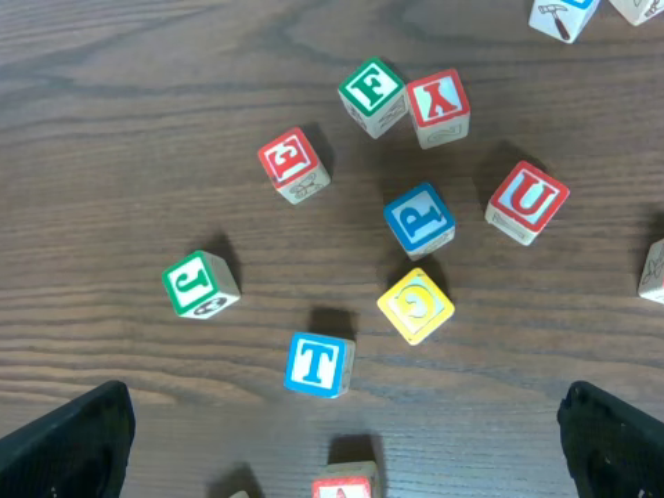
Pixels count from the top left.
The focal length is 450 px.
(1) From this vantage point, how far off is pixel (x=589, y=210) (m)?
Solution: Around 0.249 metres.
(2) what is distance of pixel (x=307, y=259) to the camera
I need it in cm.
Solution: 28.3 centimetres, roughly.
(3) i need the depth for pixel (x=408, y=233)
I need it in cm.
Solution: It's about 24.1 centimetres away.
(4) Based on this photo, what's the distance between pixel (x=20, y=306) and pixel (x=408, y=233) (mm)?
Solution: My estimate is 286 millimetres.
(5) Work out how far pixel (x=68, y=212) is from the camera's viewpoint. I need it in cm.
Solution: Roughly 33.5 centimetres.
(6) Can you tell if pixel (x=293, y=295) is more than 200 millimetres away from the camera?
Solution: yes
